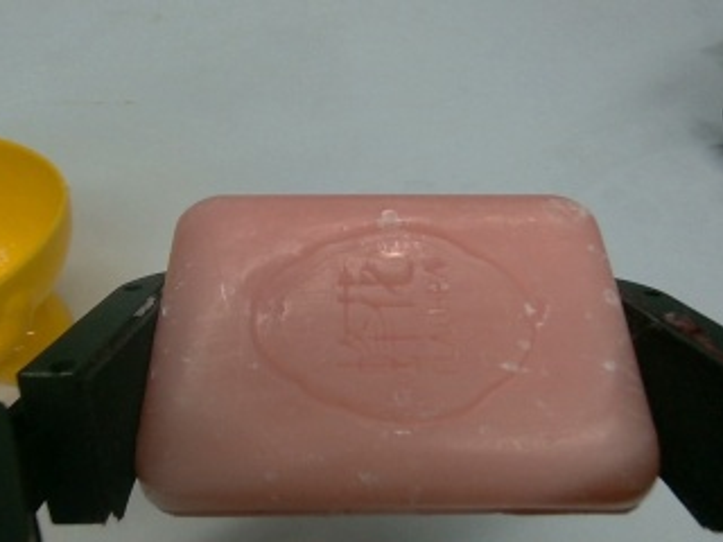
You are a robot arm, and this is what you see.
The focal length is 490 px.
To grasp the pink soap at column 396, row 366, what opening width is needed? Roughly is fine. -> 5 centimeters
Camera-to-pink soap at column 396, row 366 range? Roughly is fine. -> 7 centimeters
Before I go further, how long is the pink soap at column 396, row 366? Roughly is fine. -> 7 centimeters
